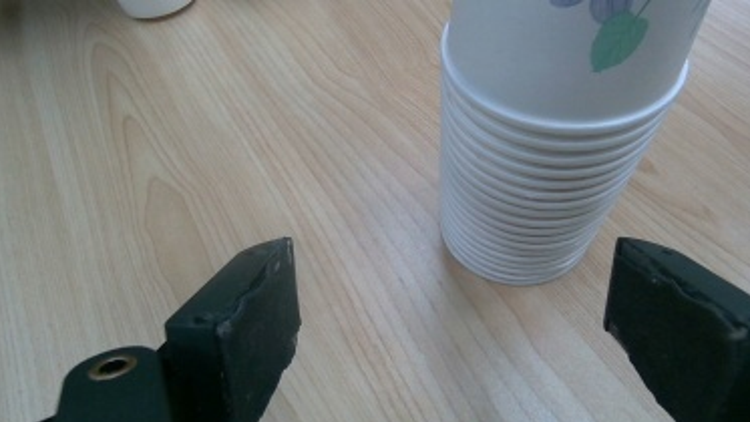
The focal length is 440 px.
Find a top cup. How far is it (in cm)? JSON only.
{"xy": [574, 63], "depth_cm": 10.3}
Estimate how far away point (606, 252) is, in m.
0.202
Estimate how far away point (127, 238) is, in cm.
21.8
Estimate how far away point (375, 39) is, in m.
0.294
